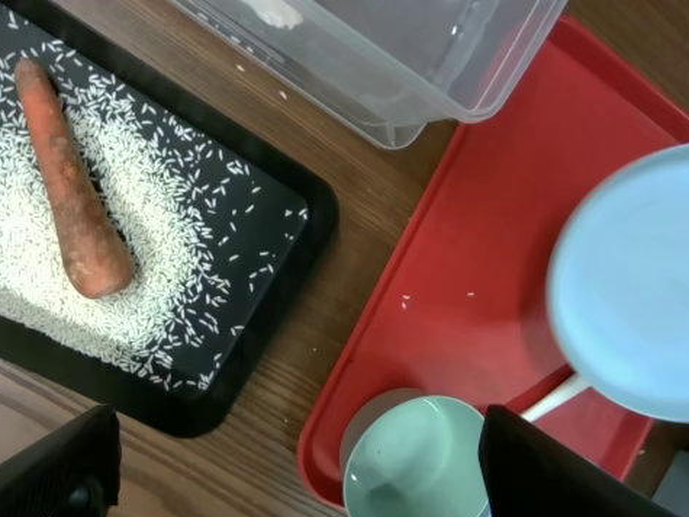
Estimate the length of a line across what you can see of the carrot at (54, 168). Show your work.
Actual span: about 13.3 cm
Edge pixels: (16, 84), (112, 293)
Apparent span = sqrt((112 - 16)^2 + (293 - 84)^2) = 230 px
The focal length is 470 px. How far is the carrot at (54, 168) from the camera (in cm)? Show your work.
Depth = focal length * actual span / apparent span = 470 * 13.3 / 230 = 27.2 cm
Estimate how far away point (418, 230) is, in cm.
35.7
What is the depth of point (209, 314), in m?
0.328
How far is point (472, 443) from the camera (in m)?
0.362
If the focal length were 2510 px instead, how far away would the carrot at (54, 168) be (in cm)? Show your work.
Depth = focal length * actual span / apparent span = 2510 * 13.3 / 230 = 145.1 cm
